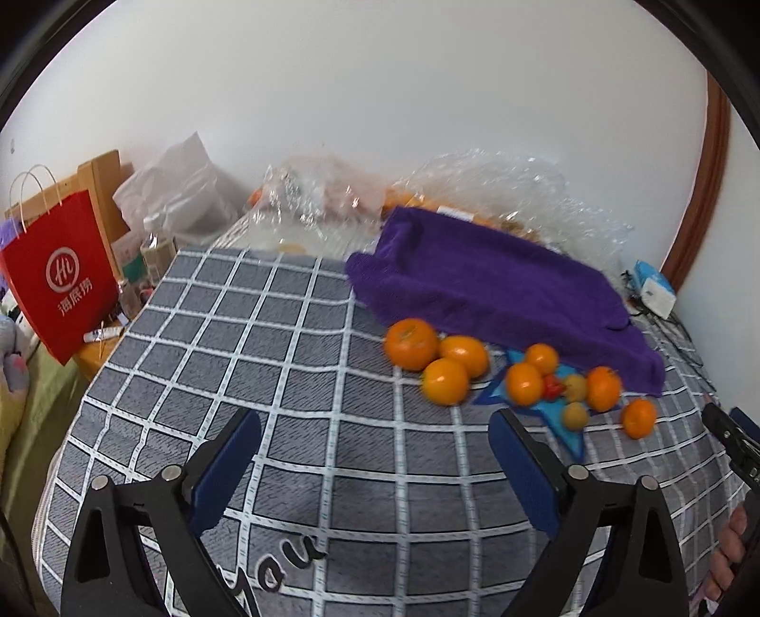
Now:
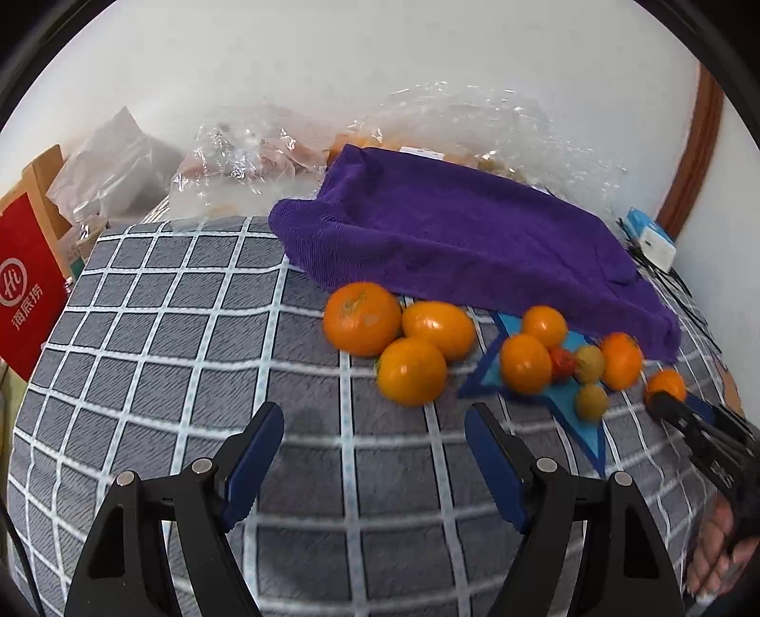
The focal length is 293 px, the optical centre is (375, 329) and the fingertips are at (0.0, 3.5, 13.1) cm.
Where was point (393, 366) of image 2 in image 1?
[434, 377]
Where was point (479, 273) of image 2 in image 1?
[495, 319]
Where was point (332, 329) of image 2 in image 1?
[391, 350]
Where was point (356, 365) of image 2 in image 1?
[405, 376]
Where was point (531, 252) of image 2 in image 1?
[539, 304]
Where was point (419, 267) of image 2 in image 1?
[452, 312]
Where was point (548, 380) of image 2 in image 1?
[541, 398]
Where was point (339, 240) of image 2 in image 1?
[396, 288]
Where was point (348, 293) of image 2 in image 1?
[403, 326]
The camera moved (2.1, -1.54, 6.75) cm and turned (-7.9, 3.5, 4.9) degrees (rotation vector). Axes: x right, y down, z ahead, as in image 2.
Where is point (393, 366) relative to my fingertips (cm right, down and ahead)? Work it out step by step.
Same point in image 1: (434, 377)
Lens distortion: small
Corrected for the turn = (434, 377) rotated by (7.9, -3.5, -4.9) degrees = (417, 332)
Disparity in y = 332 - 366 = -34 px
Pixels from centre = 332 - 329 = 3 px
Depth = (focal length * move down - pixels from centre * move ahead) / disparity = (293 * (-1.54) - 3 * 6.75) / (-34) = (-451.22 - 20.25) / (-34) = -471.47 / (-34) = 13.9 cm
Right of the camera = (x - centre x) * depth / focal length = (393 - 375) * 13.9 / 293 = 0.9 cm
Down from the camera = (y - centre y) * depth / focal length = (366 - 329) * 13.9 / 293 = 1.8 cm
From the fingertips = (right, down, depth) - fingertips = (0.9, 1.8, 13.9) - (0.0, 3.5, 13.1) = (0.9, -1.7, 0.8) cm
Is that point where the fingertips would close? maybe
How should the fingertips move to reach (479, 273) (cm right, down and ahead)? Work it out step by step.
Same point in image 1: (495, 319)
Lens distortion: small
Corrected for the turn = (495, 319) rotated by (7.9, -3.5, -4.9) degrees = (473, 269)
Disparity in x = 473 - 479 = -6 px, too small to triangulate
Depth: about 17.5 cm
Right of the camera: about 6.5 cm
Down from the camera: about -3.5 cm
From the fingertips = (right, down, depth) - fingertips = (6.5, -3.5, 17.5) - (0.0, 3.5, 13.1) = (6.5, -7.0, 4.4) cm
Is that point where the fingertips would close? no
